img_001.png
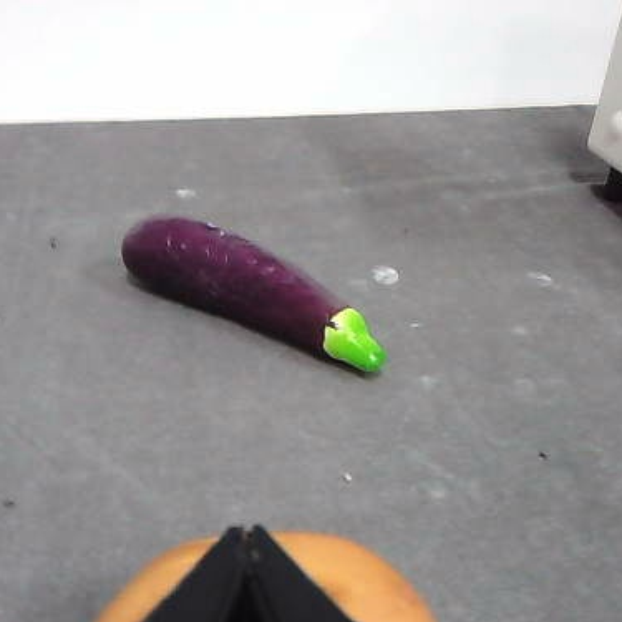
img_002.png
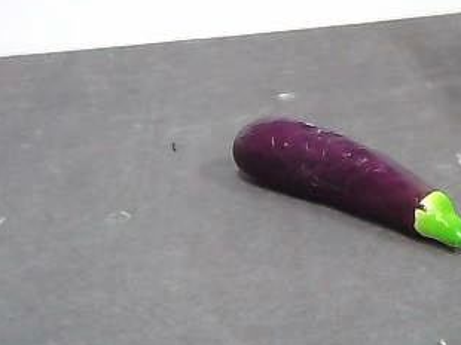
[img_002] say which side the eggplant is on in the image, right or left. right
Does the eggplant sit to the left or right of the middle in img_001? left
